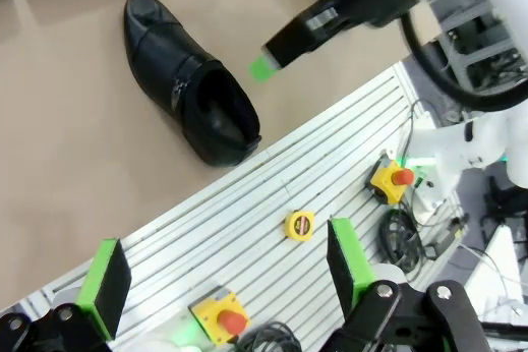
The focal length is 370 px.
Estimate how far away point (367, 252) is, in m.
0.786
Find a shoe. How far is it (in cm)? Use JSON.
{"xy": [189, 83], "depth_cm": 43.7}
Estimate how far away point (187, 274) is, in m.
0.616
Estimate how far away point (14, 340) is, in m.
0.093
